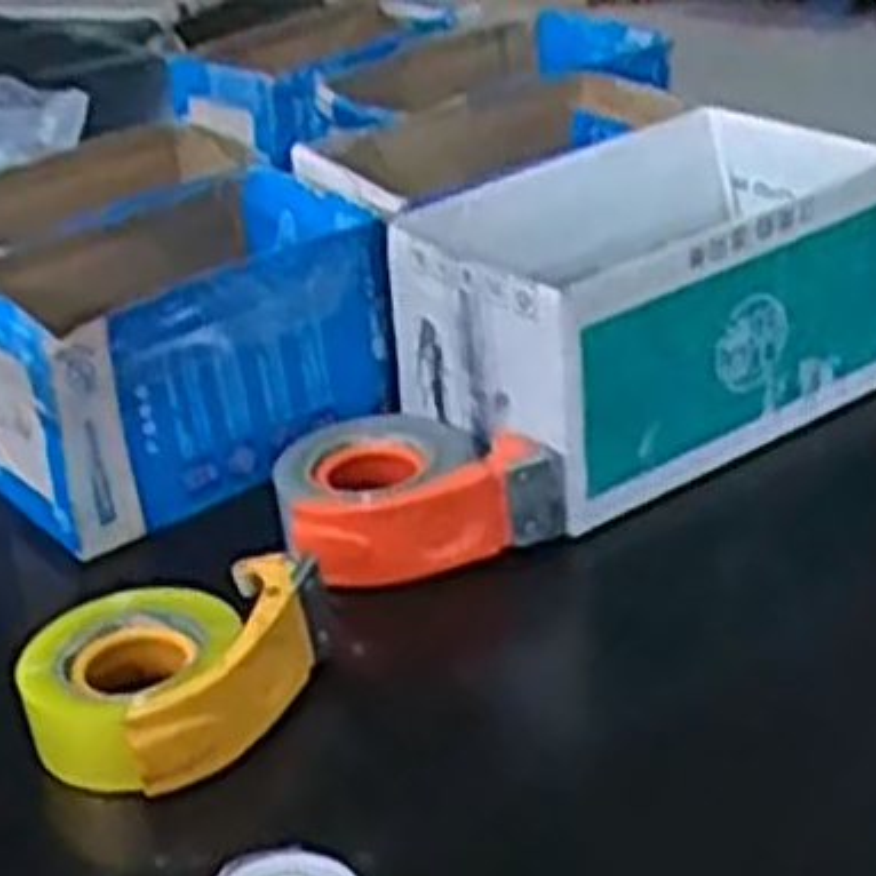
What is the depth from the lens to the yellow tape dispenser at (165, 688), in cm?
89.6
